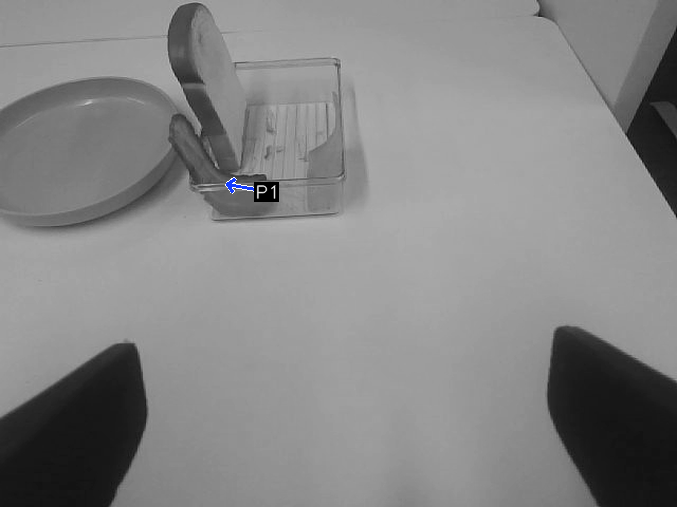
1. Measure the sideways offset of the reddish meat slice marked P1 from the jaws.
left 0.069 m
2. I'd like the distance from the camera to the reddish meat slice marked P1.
around 0.432 m
